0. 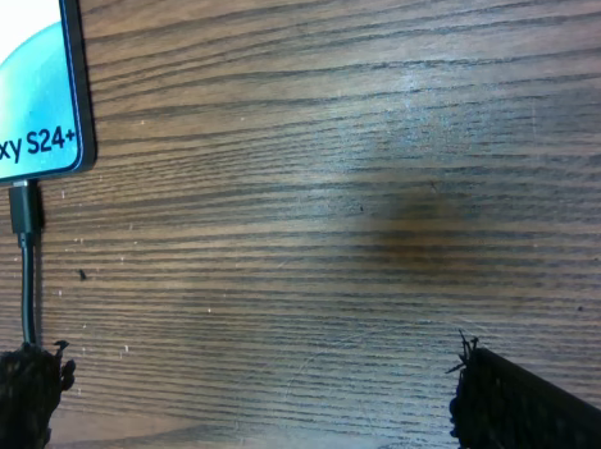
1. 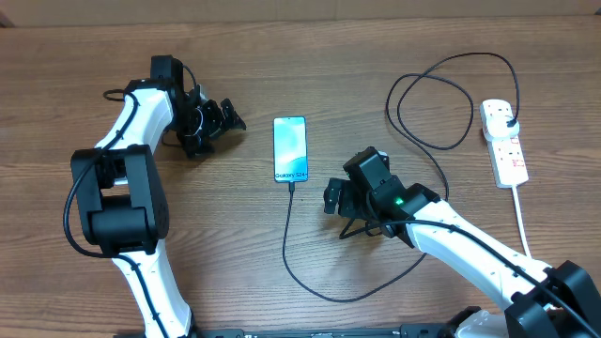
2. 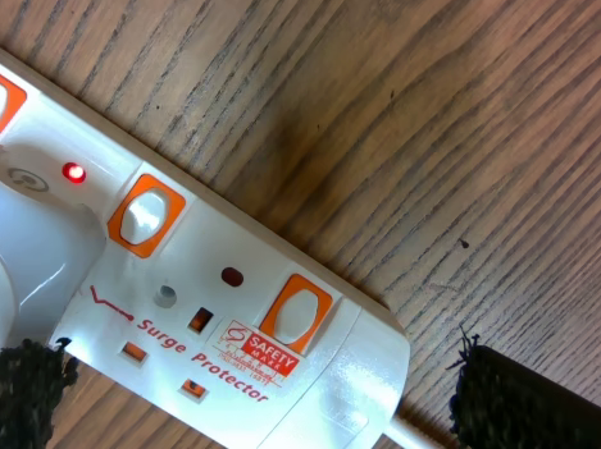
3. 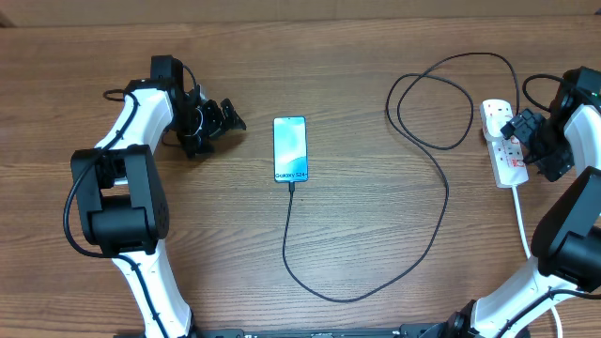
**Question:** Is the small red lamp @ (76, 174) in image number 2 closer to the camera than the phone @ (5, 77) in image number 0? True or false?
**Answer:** True.

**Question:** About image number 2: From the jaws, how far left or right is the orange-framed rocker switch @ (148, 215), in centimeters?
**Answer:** 3.4cm left.

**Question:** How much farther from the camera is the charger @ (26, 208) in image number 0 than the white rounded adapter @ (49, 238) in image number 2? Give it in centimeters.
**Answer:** 7.8cm.

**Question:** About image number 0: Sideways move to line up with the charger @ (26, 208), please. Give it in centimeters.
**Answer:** 10.0cm left.

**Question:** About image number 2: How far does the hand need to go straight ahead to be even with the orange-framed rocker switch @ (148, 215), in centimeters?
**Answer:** 3.9cm.

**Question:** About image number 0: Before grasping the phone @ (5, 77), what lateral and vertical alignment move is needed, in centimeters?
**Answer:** 10.6cm left, then 5.3cm up.

